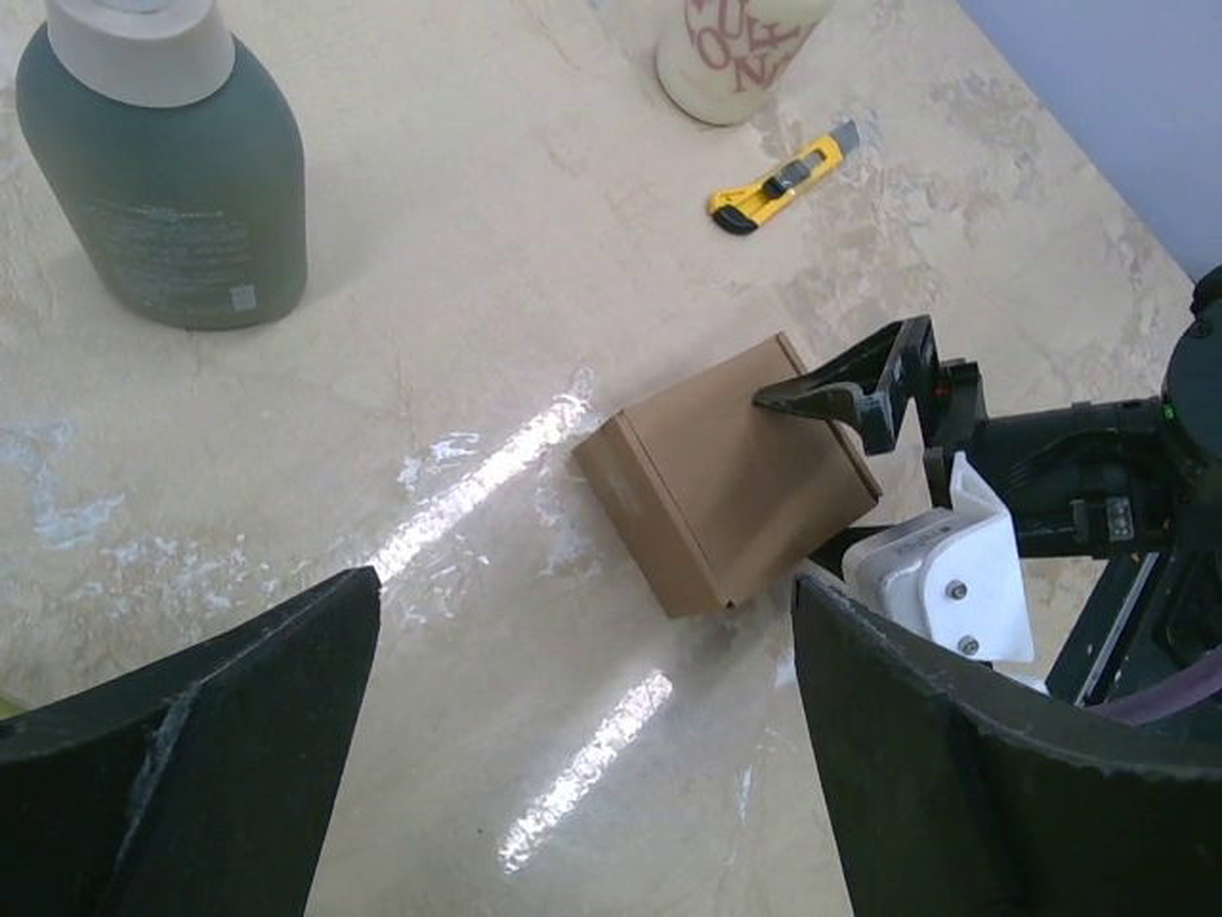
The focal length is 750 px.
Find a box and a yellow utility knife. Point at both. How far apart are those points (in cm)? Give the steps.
Box: at (718, 488), depth ≈ 34.7 cm
Yellow utility knife: at (739, 211), depth ≈ 47.0 cm
Difference across the image ≈ 17.4 cm
Depth difference = 47.0 − 34.7 = 12.3 cm
Distance = √(difference across the image² + depth difference²) = √(17.4² + 12.3²) = 21.3 cm
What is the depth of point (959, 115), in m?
0.60
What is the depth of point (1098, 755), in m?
0.06
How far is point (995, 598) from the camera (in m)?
0.22
